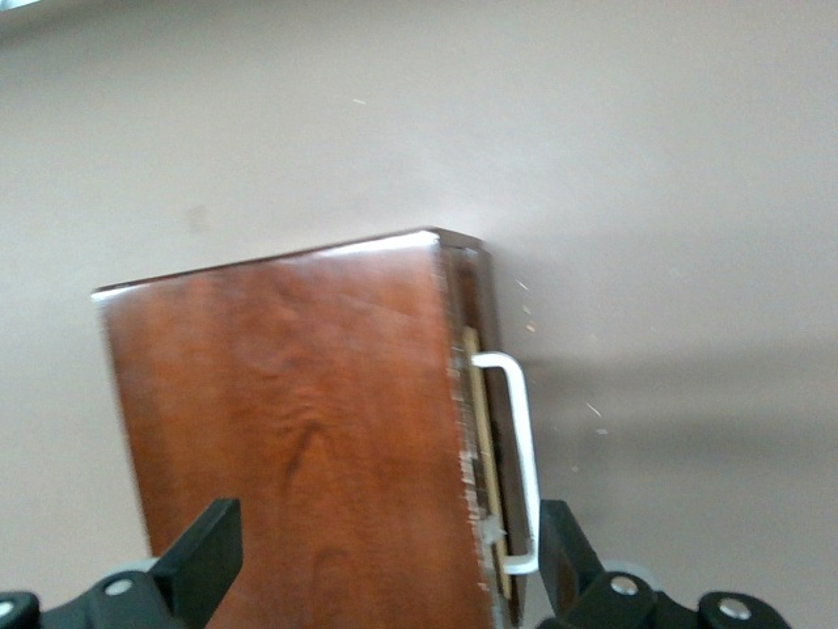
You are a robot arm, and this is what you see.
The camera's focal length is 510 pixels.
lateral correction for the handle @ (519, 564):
Right by 8.1cm.
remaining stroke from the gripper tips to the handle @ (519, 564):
20.0cm.
